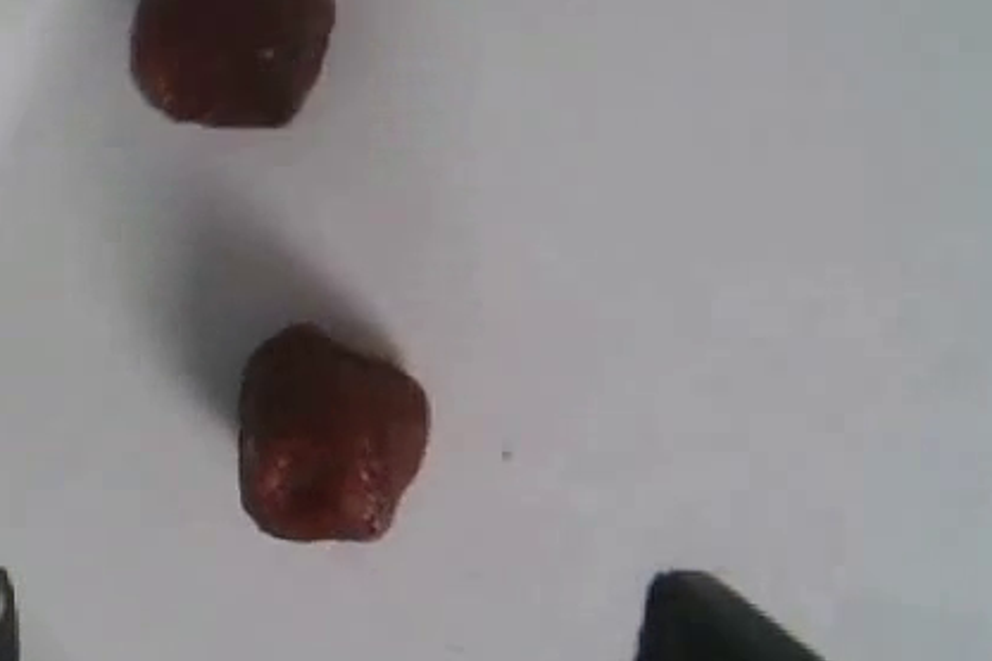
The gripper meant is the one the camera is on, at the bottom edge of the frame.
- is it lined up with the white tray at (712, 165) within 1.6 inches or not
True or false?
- false
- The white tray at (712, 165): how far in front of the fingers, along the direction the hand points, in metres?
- 0.047 metres along the approach axis.
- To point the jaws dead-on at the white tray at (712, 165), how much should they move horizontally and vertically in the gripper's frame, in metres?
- Shift 0.050 metres right and 0.039 metres up.
